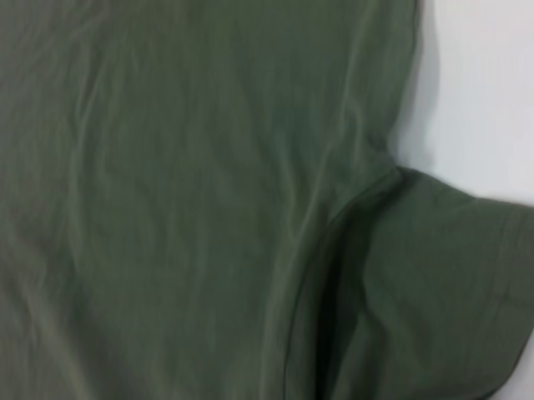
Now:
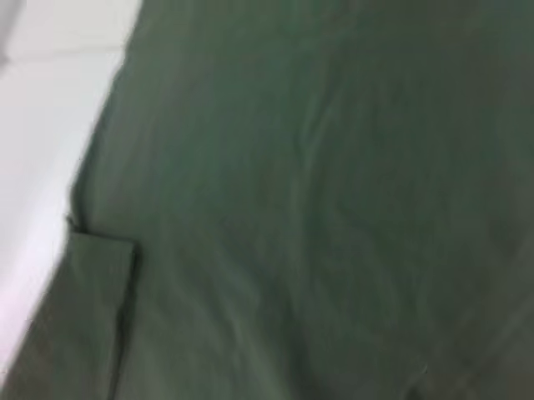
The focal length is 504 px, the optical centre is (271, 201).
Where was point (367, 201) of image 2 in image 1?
[127, 153]
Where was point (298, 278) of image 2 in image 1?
[77, 239]
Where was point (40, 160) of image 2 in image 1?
out of view
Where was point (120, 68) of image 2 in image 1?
out of view
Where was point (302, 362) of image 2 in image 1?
[83, 312]
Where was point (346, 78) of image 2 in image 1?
[105, 51]
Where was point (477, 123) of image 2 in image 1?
[201, 62]
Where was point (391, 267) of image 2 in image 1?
[147, 203]
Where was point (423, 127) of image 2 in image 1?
[163, 77]
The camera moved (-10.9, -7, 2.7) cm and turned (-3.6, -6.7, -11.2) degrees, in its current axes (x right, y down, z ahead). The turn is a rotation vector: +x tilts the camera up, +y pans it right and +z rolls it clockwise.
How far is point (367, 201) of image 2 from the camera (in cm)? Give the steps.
Same point in image 1: (127, 153)
Lens distortion: small
With the camera's turn undone = (127, 153) rotated by (3.6, 6.7, 11.2) degrees = (202, 102)
Shift in x = 202 − 367 = -165 px
Pixels from centre = 202 − 271 = -69 px
Depth = (focal length × move right − pixels from centre × move ahead) / shift = (504 × (-10.9) − (-69) × 2.7) / (-165) = (-5493.6 − (-186.3)) / (-165) = -5307.3 / (-165) = 32.2 cm
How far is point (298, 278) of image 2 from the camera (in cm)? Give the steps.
Same point in image 1: (77, 239)
Lens distortion: small
With the camera's turn undone = (77, 239) rotated by (3.6, 6.7, 11.2) degrees = (141, 175)
Shift in x = 141 − 298 = -157 px
Pixels from centre = 141 − 271 = -130 px
Depth = (focal length × move right − pixels from centre × move ahead) / shift = (504 × (-10.9) − (-130) × 2.7) / (-157) = (-5493.6 − (-351)) / (-157) = -5142.6 / (-157) = 32.8 cm
